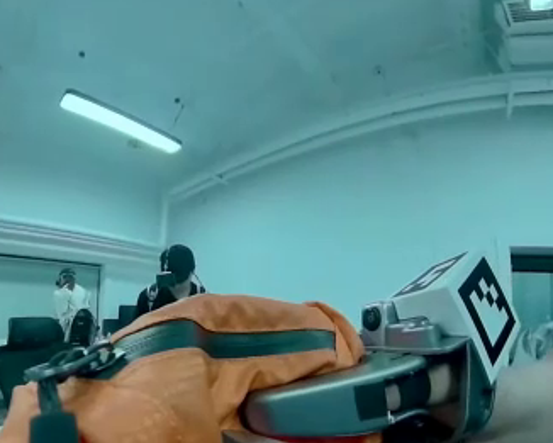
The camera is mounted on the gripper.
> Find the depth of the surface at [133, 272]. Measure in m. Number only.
3.33
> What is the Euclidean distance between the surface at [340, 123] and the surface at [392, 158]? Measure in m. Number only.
0.57
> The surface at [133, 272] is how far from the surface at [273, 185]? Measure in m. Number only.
2.33
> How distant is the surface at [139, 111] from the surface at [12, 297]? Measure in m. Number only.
2.74
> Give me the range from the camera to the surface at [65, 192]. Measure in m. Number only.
2.59
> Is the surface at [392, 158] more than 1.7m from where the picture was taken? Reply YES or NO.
YES
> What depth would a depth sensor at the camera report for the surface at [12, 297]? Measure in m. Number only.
1.94
